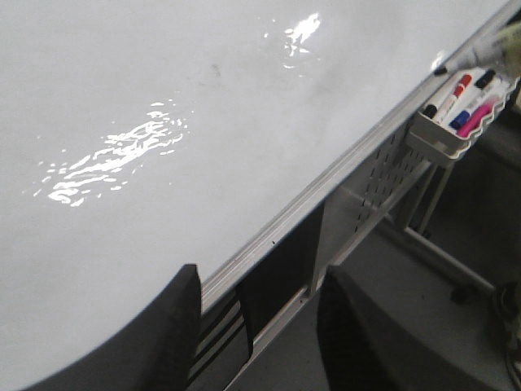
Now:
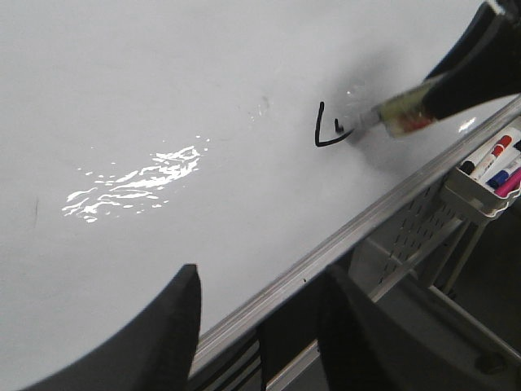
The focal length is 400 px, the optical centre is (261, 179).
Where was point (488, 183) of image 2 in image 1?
[450, 125]
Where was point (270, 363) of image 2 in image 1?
[256, 318]
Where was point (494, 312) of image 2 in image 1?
[467, 245]
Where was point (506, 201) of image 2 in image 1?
[468, 141]
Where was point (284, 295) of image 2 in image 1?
[255, 258]
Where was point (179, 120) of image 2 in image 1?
[127, 98]
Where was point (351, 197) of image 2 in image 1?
[313, 156]
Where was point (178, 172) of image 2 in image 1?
[133, 152]
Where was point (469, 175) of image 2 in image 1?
[431, 119]
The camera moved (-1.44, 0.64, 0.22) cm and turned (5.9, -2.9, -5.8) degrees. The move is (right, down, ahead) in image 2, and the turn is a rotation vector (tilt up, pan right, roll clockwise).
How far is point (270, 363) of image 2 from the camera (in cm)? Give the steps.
Match in image 1: (256, 318)
Lens distortion: small
Without the rotation = (256, 318) rotated by (-5.9, 2.9, 5.8) degrees = (260, 366)
Parallax in x = 260 - 270 = -10 px
Pixels from centre = 260 - 261 = -1 px
Depth = (focal length × move right - pixels from centre × move ahead) / parallax = (400 × (-1.44) - (-1) × 0.22) / (-10) = (-576 - (-0.22)) / (-10) = -575.78 / (-10) = 57.6 cm
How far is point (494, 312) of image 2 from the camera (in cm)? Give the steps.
Match in image 1: (467, 245)
Lens distortion: small
Without the rotation = (467, 245) rotated by (-5.9, 2.9, 5.8) degrees = (489, 314)
Parallax in x = 489 - 494 = -5 px, too small to triangulate
Depth ≈ 116.6 cm
